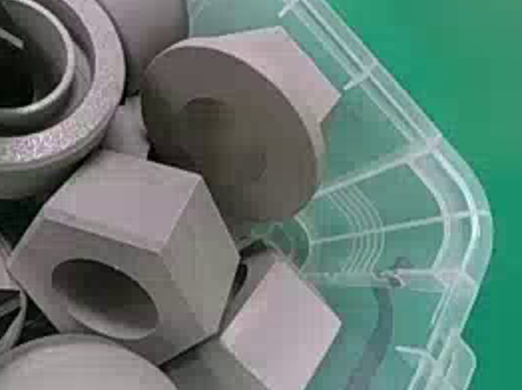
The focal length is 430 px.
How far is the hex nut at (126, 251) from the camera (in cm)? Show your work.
Actual span ≈ 8.7 cm
Edge pixels: (33, 219), (229, 287)
Span in pixels = √((229 − 33)² + (287 − 219)²) = 207 px
Depth = focal length × actual span ÷ span in pixels = 430 × 8.7 ÷ 207 = 18.1 cm
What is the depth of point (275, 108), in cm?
17.2
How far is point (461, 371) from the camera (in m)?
0.180
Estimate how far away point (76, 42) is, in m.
0.193
